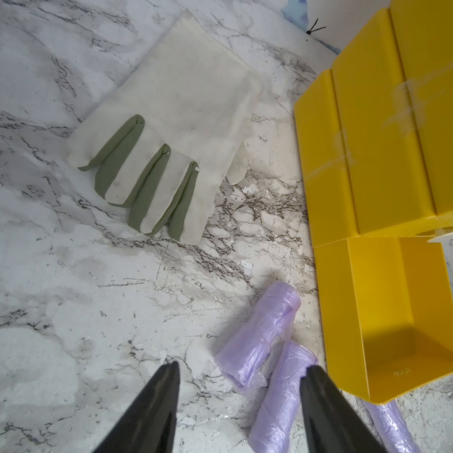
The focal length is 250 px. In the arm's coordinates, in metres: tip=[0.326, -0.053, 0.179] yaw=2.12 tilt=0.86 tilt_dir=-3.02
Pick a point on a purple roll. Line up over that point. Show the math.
Purple roll: pixel (243, 354)
Going straight down, the gripper lands at: (161, 338)
Gap right in the image ≈ 0.071 m
Gap up in the image ≈ -0.015 m
Image right, in the arm's axes = (cos(yaw), sin(yaw)) = (cos(2.12), sin(2.12)) = (-0.522, 0.853)
Image up, in the arm's axes = (-sin(yaw), cos(yaw)) = (-0.853, -0.522)
Move = gap right × image right + gap up × image up = 0.071 × (-0.522, 0.853) + (-0.015) × (-0.853, -0.522) = (-0.024, 0.068) m
Target = tip + move = (0.326, -0.053) + (-0.024, 0.068) = (0.302, 0.015) m
Length of the move = √((-0.024)² + 0.068²) = 0.072 m
Lined up to begin with (within 0.02 m)? 0.072 ≥ 0.02, so no
